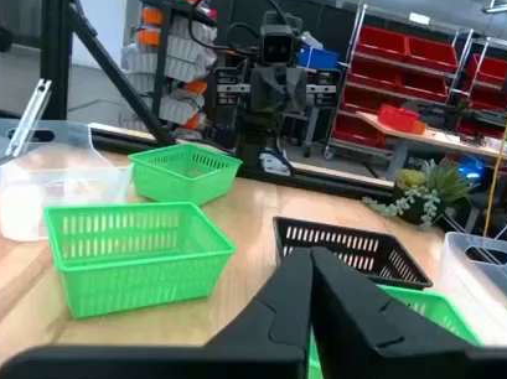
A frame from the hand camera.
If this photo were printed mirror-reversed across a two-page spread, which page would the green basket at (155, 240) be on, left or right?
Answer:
right
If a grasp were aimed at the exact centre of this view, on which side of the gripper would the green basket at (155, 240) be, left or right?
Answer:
left
